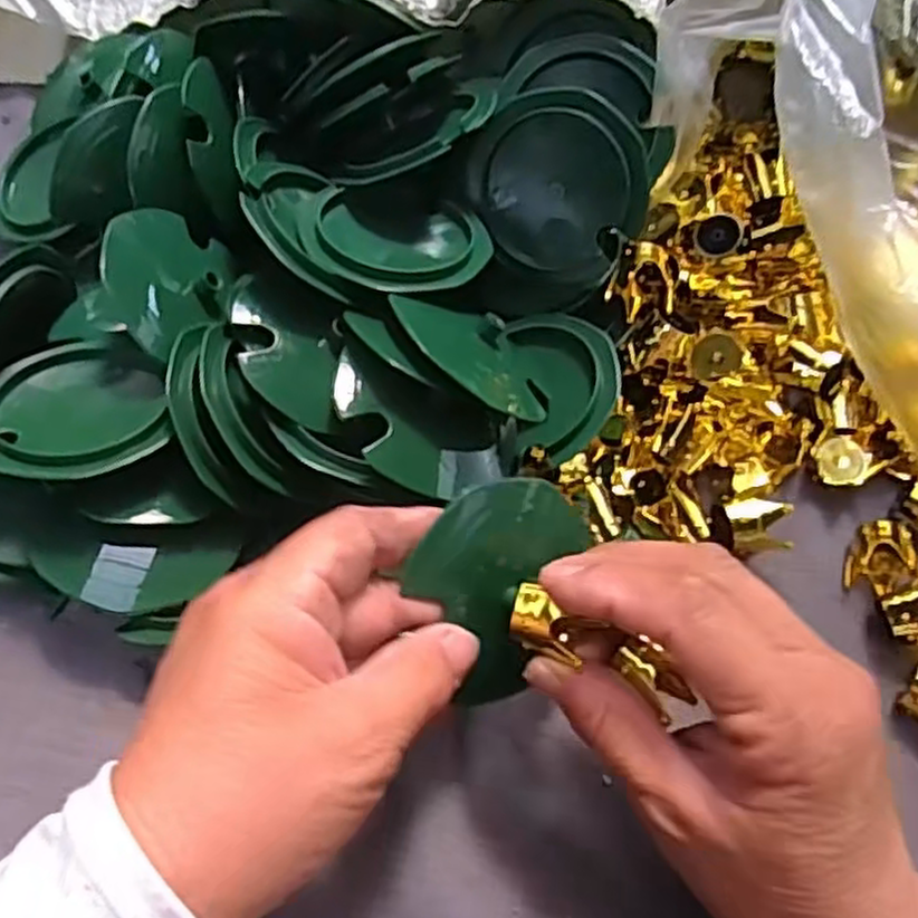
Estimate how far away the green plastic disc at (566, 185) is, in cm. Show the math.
Endpoints: (566, 86), (566, 282)
True span ≈ 8.1 cm
Apparent span = 282 - 86 = 196 px
Focal length ≈ 840 px
Distance = focal length × true span / apparent span = 840 × 8.1 / 196 = 34.7 cm
